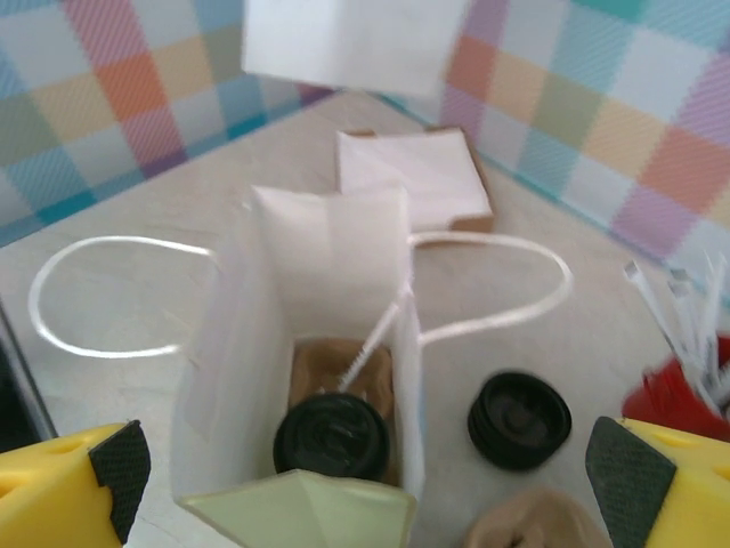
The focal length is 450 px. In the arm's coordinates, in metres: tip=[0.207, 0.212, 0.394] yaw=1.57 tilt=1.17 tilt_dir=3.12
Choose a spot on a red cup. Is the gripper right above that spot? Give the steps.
Red cup: pixel (665, 402)
Spot straight below the gripper: below the image
Offset right in the image ≈ 0.290 m
Offset up in the image ≈ 0.143 m
Image right, in the arm's axes = (cos(yaw), sin(yaw)) = (cos(1.57), sin(1.57)) = (0.001, 1.000)
Image up, in the arm's axes = (-sin(yaw), cos(yaw)) = (-1.000, 0.001)
Move = offset right × image right + offset up × image up = 0.290 × (0.001, 1.000) + 0.143 × (-1.000, 0.001) = (-0.143, 0.290) m
Target = tip + move = (0.207, 0.212) + (-0.143, 0.290) = (0.064, 0.502) m
Length of the move = √((-0.143)² + 0.290²) = 0.323 m
Lined up (within 0.02 m)? 0.323 ≥ 0.02, so no
